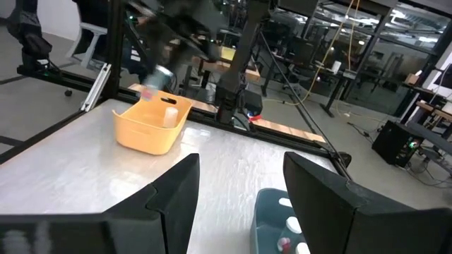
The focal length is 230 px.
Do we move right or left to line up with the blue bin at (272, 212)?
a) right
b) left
a) right
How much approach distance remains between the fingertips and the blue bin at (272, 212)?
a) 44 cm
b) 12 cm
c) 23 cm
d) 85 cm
c) 23 cm
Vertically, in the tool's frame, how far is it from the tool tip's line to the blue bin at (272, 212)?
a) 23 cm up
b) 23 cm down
b) 23 cm down
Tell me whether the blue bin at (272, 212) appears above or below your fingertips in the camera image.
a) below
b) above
a) below
